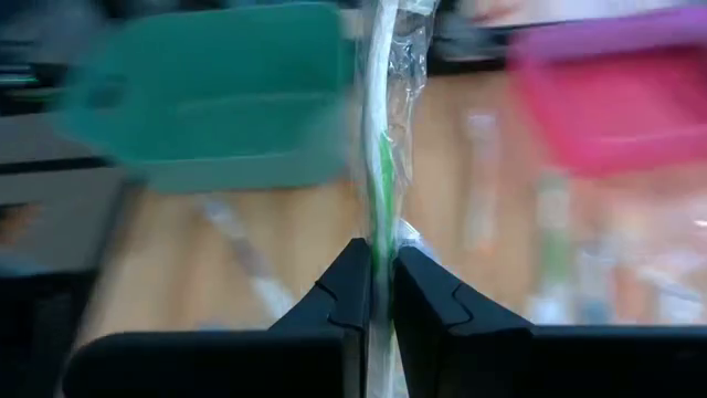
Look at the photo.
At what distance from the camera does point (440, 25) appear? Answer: Approx. 0.475 metres
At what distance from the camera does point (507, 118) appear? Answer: Approx. 0.430 metres
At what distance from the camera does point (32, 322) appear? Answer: Approx. 0.325 metres
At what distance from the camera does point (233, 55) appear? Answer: Approx. 0.425 metres
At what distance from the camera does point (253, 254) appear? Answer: Approx. 0.358 metres
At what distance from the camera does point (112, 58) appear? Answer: Approx. 0.395 metres
